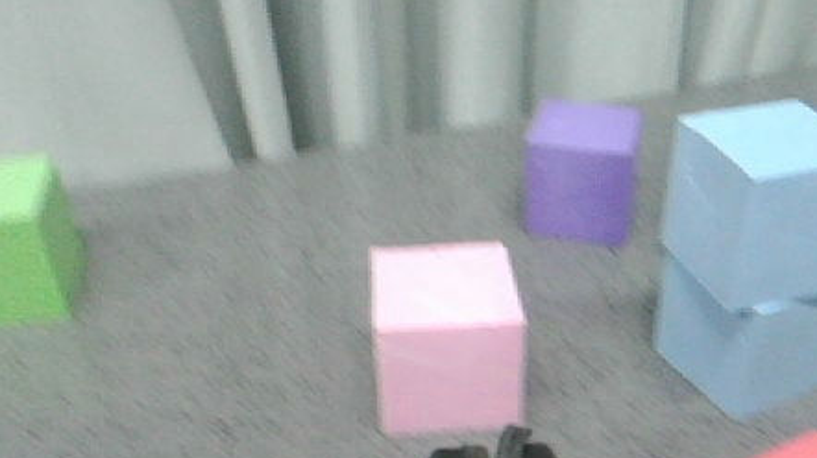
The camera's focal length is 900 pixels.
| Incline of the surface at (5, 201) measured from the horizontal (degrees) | 1° |
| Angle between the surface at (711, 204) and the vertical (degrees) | 2° |
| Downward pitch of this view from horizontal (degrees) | 31° |
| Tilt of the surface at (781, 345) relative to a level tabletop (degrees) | 89° |
